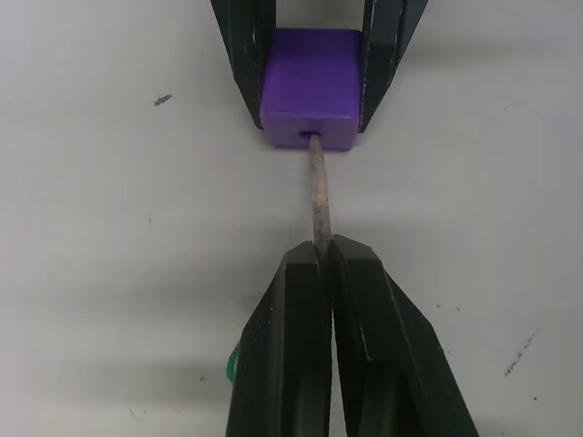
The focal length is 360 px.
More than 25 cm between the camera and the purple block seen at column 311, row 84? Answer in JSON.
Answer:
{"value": false}
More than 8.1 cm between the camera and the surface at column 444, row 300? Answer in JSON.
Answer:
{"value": true}
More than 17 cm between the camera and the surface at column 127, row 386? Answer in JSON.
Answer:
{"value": false}
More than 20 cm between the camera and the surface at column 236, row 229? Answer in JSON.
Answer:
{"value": false}
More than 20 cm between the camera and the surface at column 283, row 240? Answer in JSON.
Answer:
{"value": false}
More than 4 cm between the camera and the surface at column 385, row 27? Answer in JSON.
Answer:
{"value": true}
